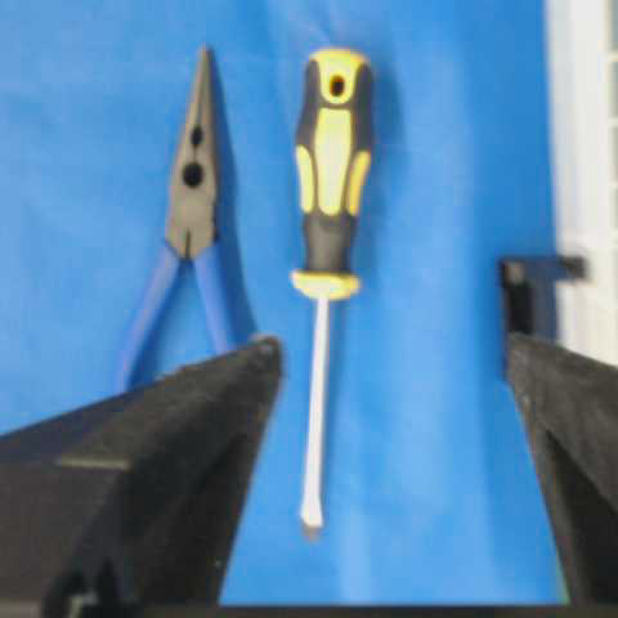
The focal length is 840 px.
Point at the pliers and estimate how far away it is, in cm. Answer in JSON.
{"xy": [191, 219], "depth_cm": 30.0}
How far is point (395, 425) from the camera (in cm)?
31.7
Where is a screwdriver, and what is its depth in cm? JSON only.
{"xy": [332, 143], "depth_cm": 27.9}
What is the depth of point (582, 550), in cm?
12.0
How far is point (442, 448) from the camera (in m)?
0.318
